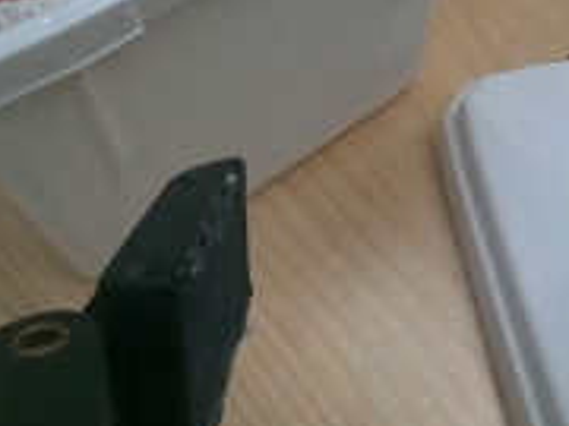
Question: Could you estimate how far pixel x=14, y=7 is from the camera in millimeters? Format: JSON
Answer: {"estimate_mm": 286}

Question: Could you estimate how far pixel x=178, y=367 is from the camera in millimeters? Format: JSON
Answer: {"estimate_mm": 76}

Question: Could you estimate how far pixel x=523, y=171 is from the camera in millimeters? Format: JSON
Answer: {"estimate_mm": 230}

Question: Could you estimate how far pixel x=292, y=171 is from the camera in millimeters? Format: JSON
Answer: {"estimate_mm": 268}

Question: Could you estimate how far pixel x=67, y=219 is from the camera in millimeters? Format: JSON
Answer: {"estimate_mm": 197}

